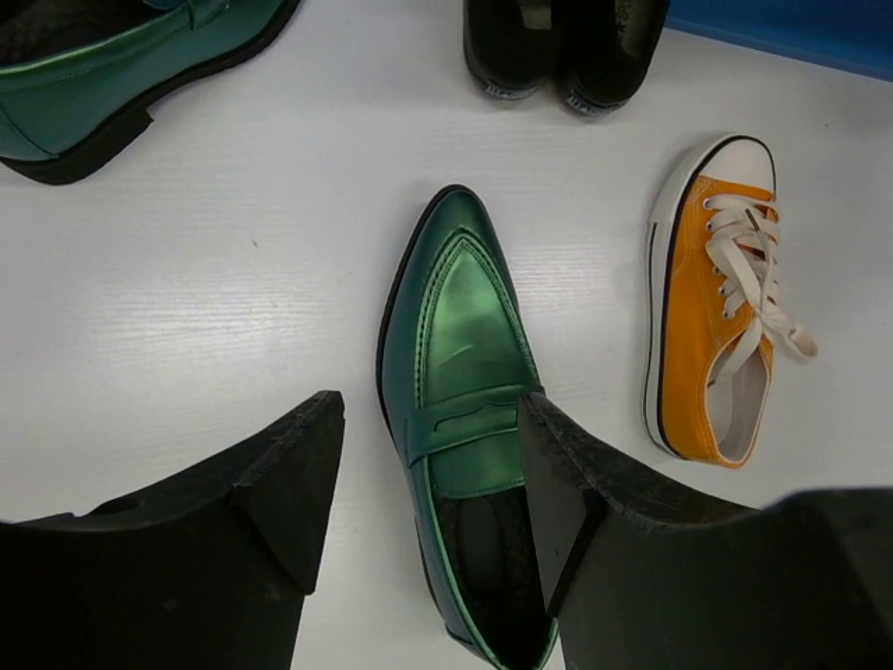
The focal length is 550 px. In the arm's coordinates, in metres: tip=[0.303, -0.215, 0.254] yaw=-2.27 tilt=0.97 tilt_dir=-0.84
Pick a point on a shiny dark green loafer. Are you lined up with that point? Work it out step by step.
Shiny dark green loafer: pixel (461, 335)
Going straight down, the gripper lands at: (373, 387)
Error right in the picture ≈ 0.052 m
Error up in the picture ≈ 0.033 m
Picture right, in the arm's axes = (cos(yaw), sin(yaw)) = (cos(-2.27), sin(-2.27)) = (-0.644, -0.765)
Picture up, in the arm's axes = (-sin(yaw), cos(yaw)) = (0.765, -0.644)
Move = error right × picture right + error up × picture up = 0.052 × (-0.644, -0.765) + 0.033 × (0.765, -0.644) = (-0.008, -0.061) m
New position = tip + move = (0.303, -0.215) + (-0.008, -0.061) = (0.295, -0.276) m
Distance to move = √((-0.008)² + (-0.061)²) = 0.062 m
Lined up (within 0.02 m)? 0.062 ≥ 0.02, so no
